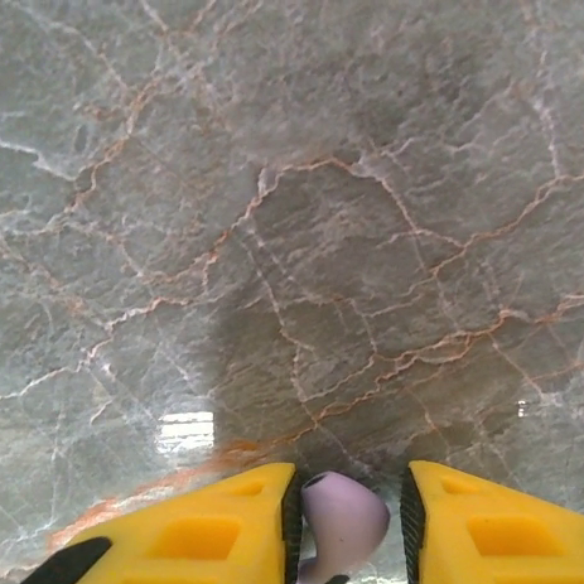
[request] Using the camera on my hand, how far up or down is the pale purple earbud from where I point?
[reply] down: 0.1 centimeters
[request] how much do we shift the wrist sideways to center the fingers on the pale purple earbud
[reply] left: 0.2 centimeters
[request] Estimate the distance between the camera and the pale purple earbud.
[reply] roughly 8.6 centimeters
